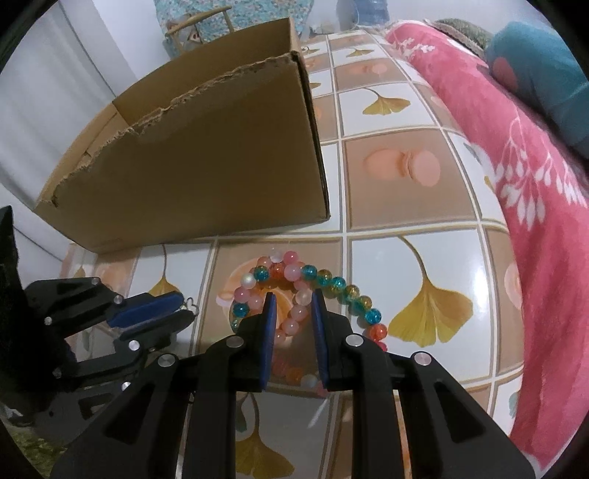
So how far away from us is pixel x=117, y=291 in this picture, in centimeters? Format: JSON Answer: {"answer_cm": 16.9}
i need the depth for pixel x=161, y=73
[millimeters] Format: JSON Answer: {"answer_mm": 197}
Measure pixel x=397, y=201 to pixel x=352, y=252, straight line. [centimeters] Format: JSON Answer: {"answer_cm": 4.7}
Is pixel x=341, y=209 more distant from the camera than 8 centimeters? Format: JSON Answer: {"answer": true}
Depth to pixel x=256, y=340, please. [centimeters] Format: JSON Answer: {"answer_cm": 8.2}
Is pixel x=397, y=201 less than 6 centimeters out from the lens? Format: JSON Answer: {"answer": false}
